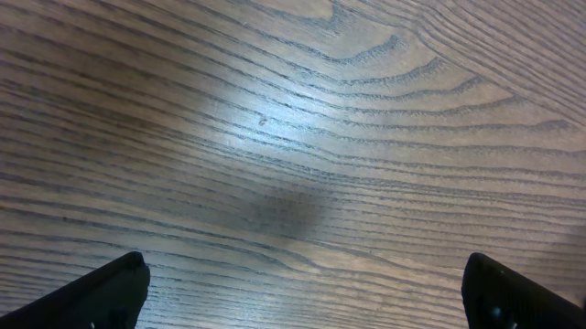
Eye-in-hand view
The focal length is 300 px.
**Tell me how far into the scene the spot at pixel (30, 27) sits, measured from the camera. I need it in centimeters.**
11.6 cm.

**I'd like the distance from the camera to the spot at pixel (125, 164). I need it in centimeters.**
13.4 cm.

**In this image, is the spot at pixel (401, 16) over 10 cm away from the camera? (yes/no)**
Yes.

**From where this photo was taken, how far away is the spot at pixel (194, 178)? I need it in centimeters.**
14.4 cm.

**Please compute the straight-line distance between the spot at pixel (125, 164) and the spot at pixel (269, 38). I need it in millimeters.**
89 mm.

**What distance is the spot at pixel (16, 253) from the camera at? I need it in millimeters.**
129 mm.

